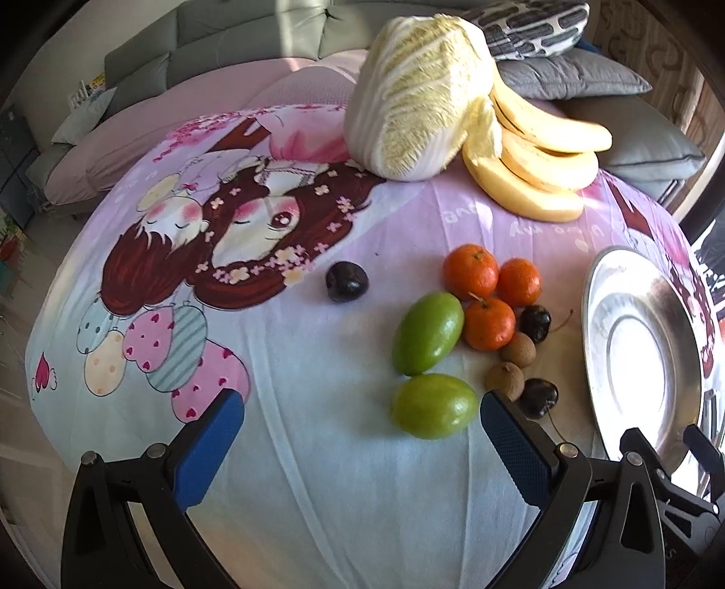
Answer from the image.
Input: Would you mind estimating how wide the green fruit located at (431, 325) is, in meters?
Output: Roughly 0.035m
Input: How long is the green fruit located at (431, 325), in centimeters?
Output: Roughly 5.7cm
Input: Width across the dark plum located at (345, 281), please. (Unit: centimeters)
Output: Roughly 2.9cm
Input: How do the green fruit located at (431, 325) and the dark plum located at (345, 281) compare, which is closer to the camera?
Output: The green fruit
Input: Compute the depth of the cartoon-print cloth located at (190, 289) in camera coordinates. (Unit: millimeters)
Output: Roughly 206mm
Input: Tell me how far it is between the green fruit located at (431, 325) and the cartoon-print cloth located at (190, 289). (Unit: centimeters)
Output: Roughly 19.6cm
